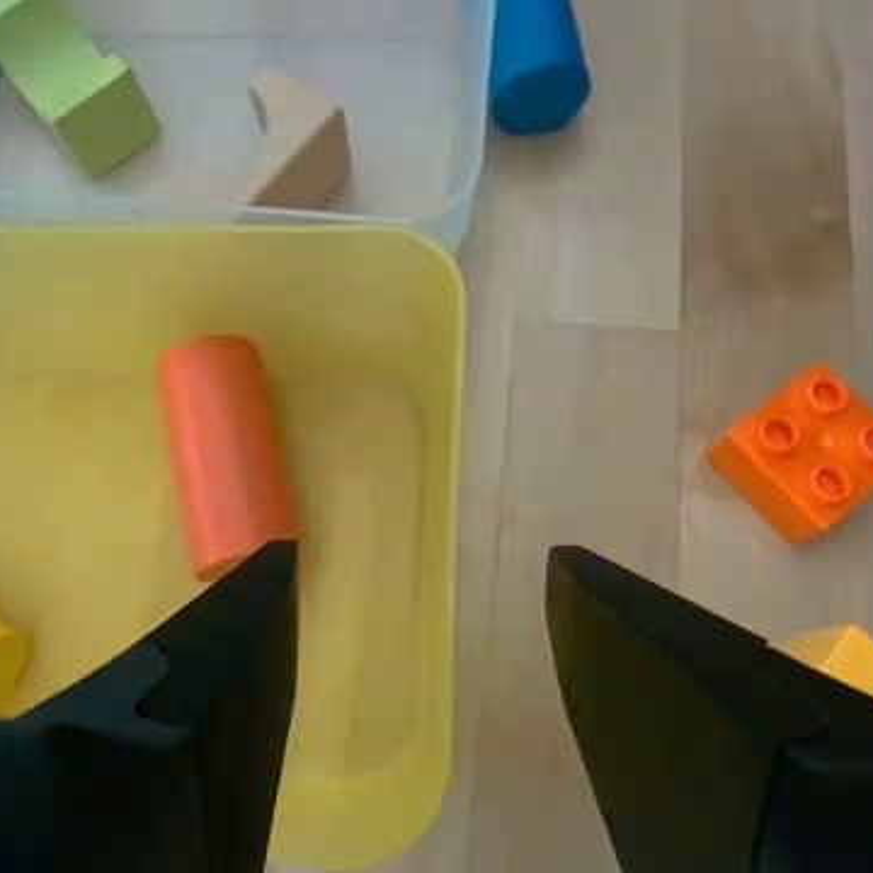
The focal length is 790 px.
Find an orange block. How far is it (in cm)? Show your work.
Location: (806, 457)
Endpoints: (754, 506), (863, 402)
Size in pixels = sqrt((863 - 754)^2 + (506 - 402)^2) = 151 px
Real size ≈ 3.6 cm
Depth = focal length * real size / size in pixels = 790 * 3.6 / 151 = 18.8 cm
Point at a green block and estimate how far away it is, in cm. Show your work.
Location: (78, 86)
Endpoints: (30, 101), (95, 47)
Size in pixels = sqrt((95 - 30)^2 + (101 - 47)^2) = 85 px
Real size ≈ 2.7 cm
Depth = focal length * real size / size in pixels = 790 * 2.7 / 85 = 25.1 cm
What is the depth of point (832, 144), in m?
0.24
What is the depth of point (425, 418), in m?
0.22
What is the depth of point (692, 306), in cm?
22.7
